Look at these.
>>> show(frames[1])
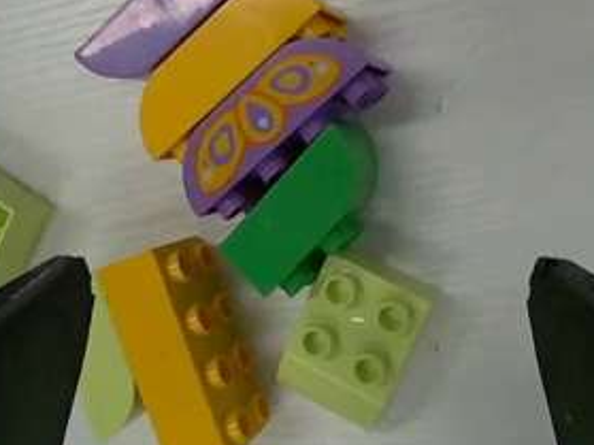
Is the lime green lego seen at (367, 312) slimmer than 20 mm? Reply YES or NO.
NO
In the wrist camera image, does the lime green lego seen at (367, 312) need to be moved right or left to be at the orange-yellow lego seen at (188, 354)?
left
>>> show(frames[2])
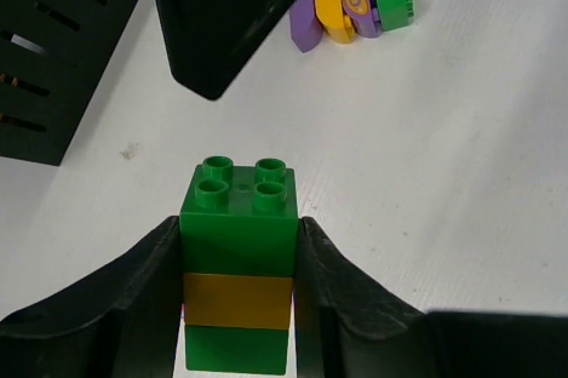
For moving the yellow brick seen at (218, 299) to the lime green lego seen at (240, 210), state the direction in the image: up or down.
up
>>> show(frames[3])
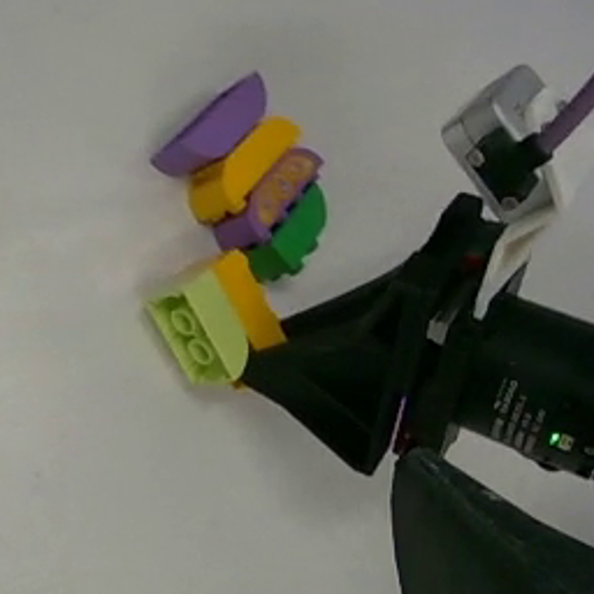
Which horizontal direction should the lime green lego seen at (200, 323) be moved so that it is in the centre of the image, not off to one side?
right
